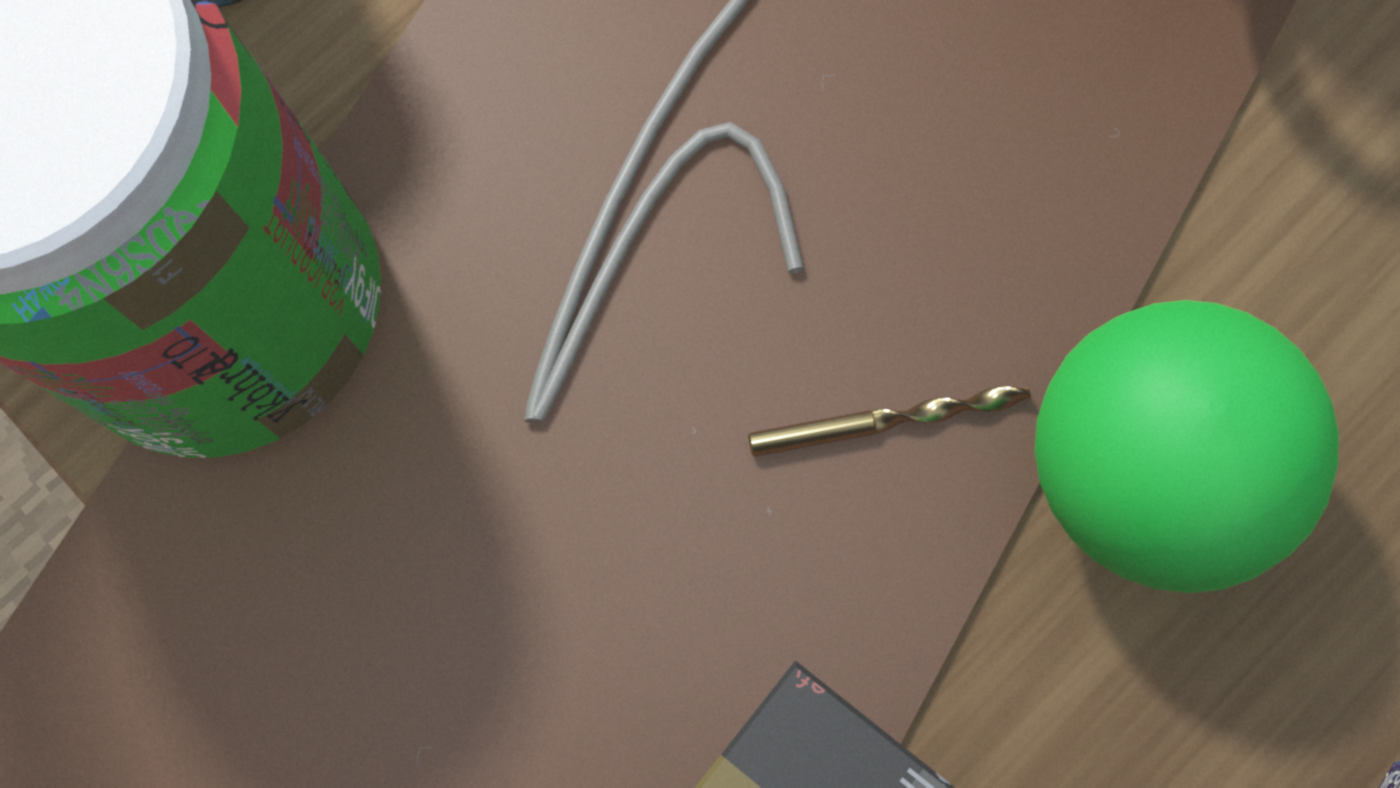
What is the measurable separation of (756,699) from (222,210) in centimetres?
17.2

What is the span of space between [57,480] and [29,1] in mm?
1129

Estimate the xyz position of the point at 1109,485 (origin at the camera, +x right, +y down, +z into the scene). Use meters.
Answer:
(0.088, 0.020, 0.351)

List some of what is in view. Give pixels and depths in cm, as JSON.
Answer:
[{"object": "ball", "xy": [1187, 446], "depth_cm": 34.2}]

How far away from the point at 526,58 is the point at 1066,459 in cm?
19.1

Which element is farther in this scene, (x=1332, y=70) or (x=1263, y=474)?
(x=1332, y=70)

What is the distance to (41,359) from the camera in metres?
0.338

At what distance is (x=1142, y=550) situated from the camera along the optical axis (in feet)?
1.162

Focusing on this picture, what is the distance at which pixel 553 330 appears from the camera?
1.392 ft

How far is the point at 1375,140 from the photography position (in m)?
0.430

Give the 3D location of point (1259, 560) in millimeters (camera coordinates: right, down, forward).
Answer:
(121, 36, 354)

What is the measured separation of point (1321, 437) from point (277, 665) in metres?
0.254

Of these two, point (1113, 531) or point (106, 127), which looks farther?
point (1113, 531)

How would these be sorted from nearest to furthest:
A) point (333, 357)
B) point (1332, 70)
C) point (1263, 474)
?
1. point (1263, 474)
2. point (333, 357)
3. point (1332, 70)

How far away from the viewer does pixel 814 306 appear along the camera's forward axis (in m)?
0.425

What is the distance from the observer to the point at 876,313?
16.67 inches

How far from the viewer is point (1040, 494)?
1.345 feet

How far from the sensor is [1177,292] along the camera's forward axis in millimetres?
422
